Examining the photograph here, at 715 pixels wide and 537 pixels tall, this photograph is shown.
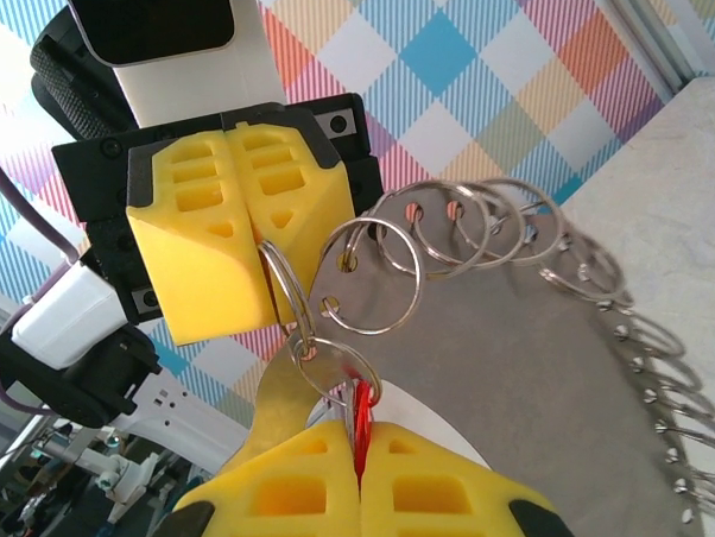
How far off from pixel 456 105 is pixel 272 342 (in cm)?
50.2

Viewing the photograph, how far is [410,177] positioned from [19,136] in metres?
0.585

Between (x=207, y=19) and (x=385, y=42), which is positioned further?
(x=385, y=42)

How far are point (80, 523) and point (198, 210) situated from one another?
13.946 feet

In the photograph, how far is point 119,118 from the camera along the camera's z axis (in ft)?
0.654

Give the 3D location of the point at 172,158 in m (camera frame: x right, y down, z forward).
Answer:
(-0.047, -0.028, 0.118)

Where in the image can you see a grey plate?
(536, 367)

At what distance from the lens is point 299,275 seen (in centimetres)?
9.2

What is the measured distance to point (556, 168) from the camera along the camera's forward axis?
0.787 metres

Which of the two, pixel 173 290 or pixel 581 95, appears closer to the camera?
pixel 173 290

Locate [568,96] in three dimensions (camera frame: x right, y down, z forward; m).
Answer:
(0.337, -0.275, 0.749)

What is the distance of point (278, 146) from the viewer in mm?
119

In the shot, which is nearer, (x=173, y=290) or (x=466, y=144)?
(x=173, y=290)

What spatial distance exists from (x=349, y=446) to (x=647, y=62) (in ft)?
2.888

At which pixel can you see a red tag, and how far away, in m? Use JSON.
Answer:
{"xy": [362, 417], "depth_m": 0.087}

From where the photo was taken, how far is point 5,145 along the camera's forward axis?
67.0cm

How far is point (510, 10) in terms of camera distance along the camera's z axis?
2.276 feet

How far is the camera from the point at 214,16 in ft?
0.436

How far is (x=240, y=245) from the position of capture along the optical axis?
0.089 m
